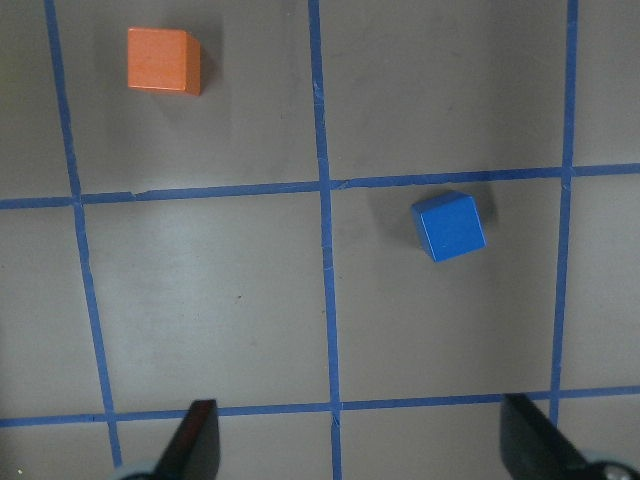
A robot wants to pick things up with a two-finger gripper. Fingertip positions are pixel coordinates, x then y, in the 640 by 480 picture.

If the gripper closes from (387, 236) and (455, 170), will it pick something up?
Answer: No

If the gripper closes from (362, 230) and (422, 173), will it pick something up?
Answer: No

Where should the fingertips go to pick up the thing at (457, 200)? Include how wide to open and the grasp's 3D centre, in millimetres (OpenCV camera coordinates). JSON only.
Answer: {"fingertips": [[408, 235], [480, 212]], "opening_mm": 71, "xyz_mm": [116, -15, 443]}

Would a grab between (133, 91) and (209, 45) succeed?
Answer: Yes

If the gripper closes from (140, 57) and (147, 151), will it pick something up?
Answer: No

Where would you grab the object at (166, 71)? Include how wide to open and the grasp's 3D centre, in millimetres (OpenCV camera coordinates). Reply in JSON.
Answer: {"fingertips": [[169, 15], [171, 114]], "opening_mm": 85, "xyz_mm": [-136, -156, 416]}

